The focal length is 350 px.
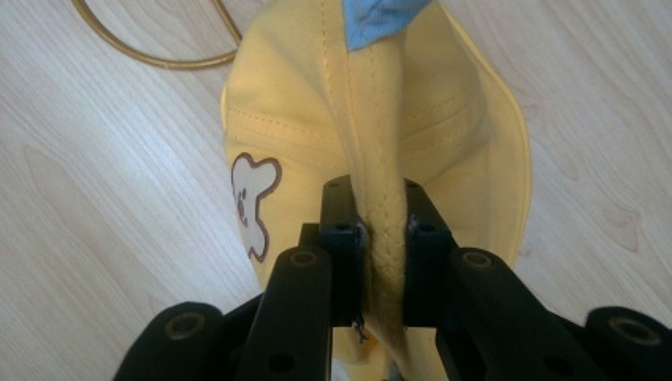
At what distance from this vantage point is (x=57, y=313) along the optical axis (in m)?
0.23

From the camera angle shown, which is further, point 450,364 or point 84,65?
point 84,65

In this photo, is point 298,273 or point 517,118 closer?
point 298,273

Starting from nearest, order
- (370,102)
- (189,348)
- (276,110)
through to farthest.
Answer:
(189,348)
(370,102)
(276,110)

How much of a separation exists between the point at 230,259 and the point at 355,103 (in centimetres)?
18.3

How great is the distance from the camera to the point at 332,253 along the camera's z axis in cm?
7.9

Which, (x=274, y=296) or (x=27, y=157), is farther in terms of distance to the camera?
(x=27, y=157)

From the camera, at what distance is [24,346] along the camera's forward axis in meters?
0.23

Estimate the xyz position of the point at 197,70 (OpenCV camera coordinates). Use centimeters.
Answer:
(-9.1, -7.9, 22.7)

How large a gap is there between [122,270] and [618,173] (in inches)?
13.73

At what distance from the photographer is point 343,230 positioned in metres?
0.08

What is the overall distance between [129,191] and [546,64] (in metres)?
0.29

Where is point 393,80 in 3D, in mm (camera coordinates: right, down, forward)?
(14, -26, 81)

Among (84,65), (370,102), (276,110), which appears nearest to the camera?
(370,102)

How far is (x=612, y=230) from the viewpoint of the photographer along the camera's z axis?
24.1 cm

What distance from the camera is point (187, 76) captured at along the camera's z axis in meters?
0.23

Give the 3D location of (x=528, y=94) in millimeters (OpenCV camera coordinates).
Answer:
(132, -65, 234)

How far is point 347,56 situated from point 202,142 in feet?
0.57

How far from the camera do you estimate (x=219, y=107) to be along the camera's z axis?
0.23 m

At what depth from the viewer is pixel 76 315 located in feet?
0.76

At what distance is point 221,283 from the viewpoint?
0.23 meters

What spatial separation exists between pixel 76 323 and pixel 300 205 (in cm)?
20.9

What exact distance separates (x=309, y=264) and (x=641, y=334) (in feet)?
0.19
